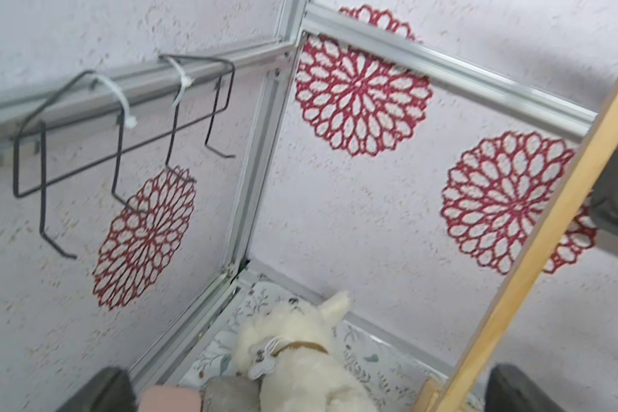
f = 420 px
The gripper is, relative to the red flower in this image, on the right.
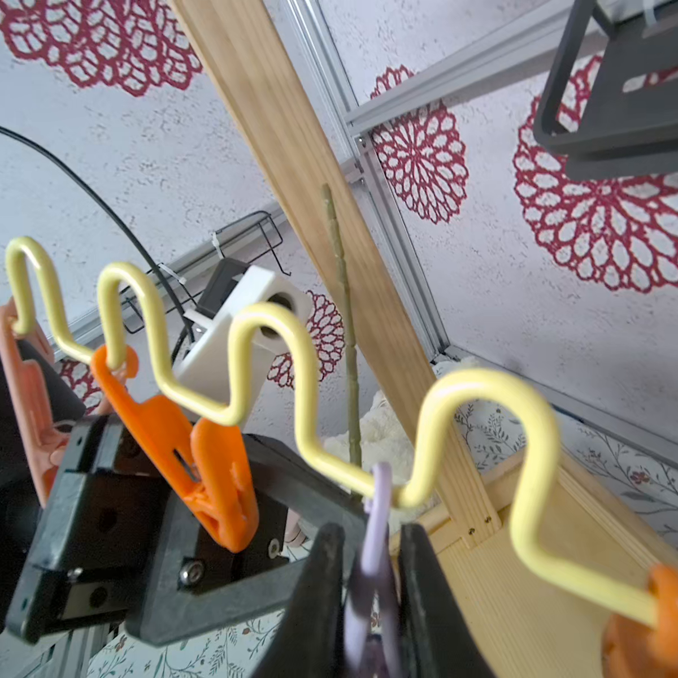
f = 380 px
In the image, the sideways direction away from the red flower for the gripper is left.
